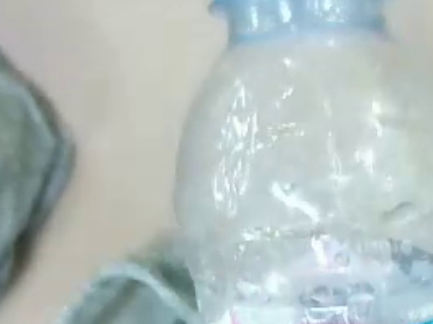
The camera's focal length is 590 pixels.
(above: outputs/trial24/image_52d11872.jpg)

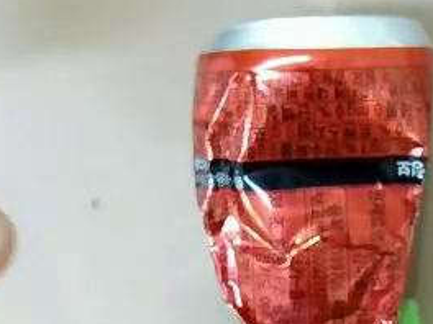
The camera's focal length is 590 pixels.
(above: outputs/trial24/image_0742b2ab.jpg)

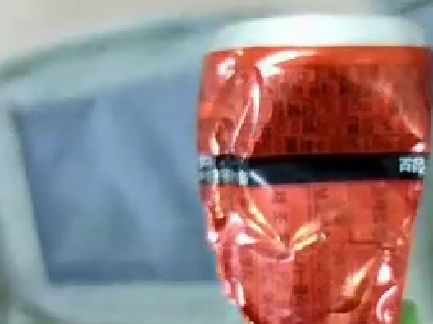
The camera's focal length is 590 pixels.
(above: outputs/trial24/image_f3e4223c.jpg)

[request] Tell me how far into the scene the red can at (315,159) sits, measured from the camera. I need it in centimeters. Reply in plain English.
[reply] I'd say 10.7 centimeters.
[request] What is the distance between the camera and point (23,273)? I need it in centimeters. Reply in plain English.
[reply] Maybe 50.5 centimeters.
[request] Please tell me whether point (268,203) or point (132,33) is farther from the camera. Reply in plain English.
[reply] Point (132,33), it's more distant.
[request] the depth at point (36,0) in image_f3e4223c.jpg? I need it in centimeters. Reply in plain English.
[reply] 47.8 centimeters.
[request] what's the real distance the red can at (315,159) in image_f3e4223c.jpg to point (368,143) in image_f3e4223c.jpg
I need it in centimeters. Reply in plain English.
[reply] Straight line: 1.0 centimeters.
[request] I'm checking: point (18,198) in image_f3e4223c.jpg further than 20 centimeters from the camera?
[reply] Yes.
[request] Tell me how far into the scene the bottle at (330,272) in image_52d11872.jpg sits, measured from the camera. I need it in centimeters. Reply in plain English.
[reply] About 8.8 centimeters from the camera.
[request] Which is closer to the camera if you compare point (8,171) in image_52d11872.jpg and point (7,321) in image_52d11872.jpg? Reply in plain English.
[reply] Should be point (8,171) in image_52d11872.jpg.
